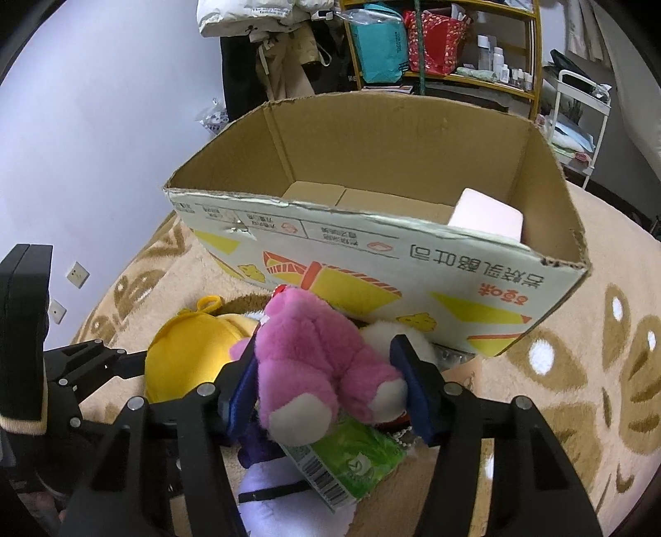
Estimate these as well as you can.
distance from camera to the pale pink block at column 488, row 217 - 14.3 cm
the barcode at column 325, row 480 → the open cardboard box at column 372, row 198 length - 24.5 cm
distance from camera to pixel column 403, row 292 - 12.2 cm
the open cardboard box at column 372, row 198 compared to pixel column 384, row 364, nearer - pixel column 384, row 364
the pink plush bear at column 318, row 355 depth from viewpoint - 9.1 cm
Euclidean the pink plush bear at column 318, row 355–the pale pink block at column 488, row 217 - 14.0 cm
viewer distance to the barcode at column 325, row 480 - 8.8 cm
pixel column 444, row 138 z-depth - 17.1 cm
